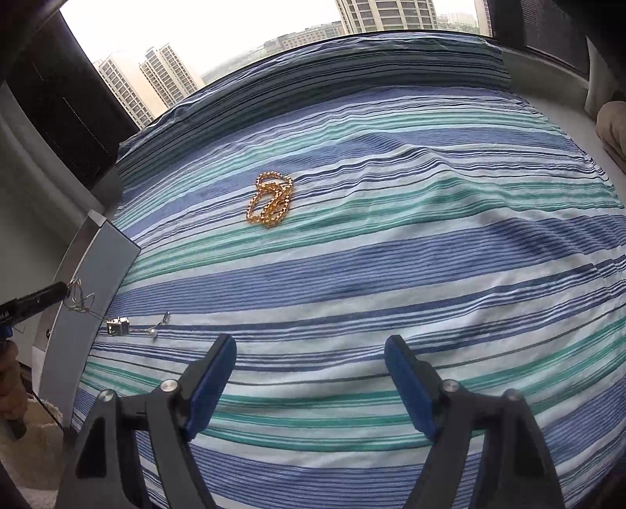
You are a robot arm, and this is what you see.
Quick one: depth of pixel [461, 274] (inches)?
7.1 in.

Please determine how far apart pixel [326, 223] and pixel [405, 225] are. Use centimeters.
8.5 cm.

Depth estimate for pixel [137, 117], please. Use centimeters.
58.1 cm.

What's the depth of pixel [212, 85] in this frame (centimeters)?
49.3 cm.

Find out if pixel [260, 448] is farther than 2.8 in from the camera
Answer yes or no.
Yes.

